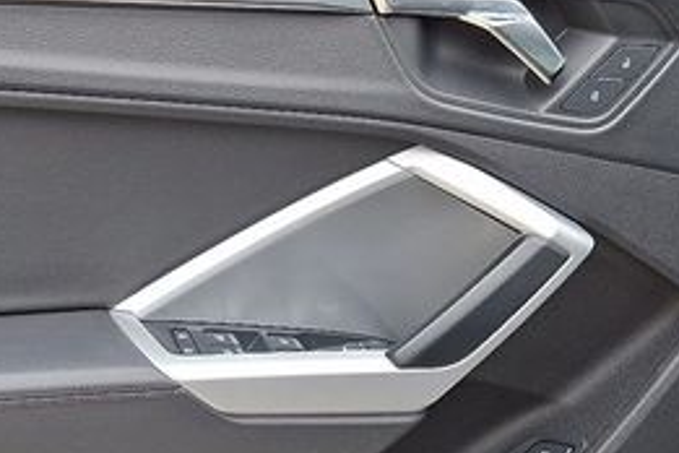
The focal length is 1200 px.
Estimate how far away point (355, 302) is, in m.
0.81
